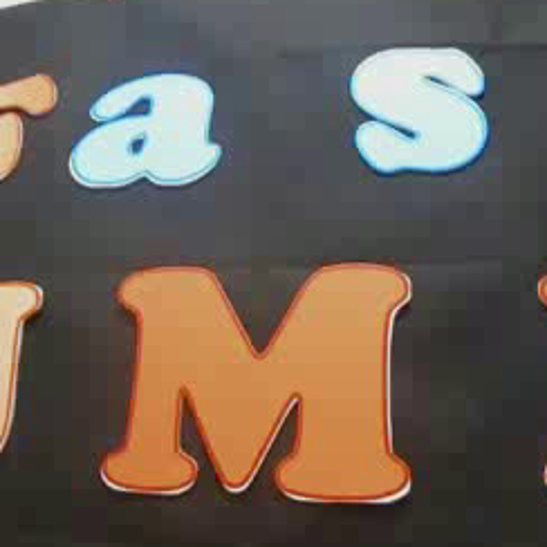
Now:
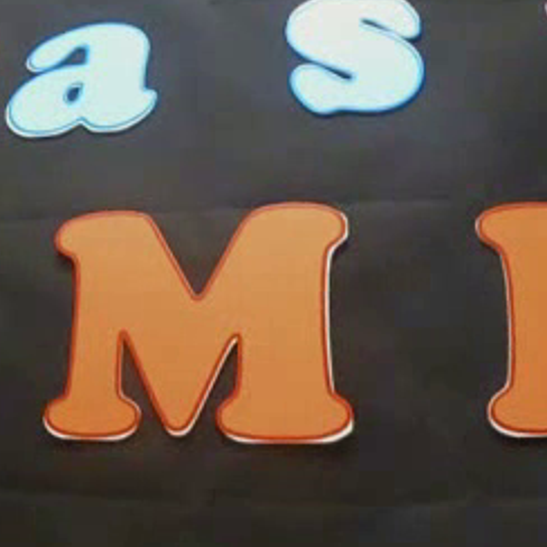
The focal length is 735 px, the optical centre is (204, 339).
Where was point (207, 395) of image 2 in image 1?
[265, 453]
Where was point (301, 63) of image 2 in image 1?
[366, 120]
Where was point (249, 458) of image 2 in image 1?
[305, 516]
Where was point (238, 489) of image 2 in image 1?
[293, 546]
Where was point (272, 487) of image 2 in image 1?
[327, 545]
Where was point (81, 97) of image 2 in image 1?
[146, 149]
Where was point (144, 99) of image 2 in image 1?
[209, 153]
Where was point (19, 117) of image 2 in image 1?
[82, 167]
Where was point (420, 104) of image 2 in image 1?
[483, 163]
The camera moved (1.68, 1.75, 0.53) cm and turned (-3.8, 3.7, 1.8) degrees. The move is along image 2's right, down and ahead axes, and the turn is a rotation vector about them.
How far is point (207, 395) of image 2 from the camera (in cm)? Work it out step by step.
Match in image 1: (265, 453)
Lens distortion: too large to triangulate
Estimated depth: about 84.2 cm
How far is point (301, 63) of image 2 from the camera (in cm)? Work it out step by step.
Match in image 1: (366, 120)
Lens distortion: too large to triangulate
Estimated depth: about 93.8 cm
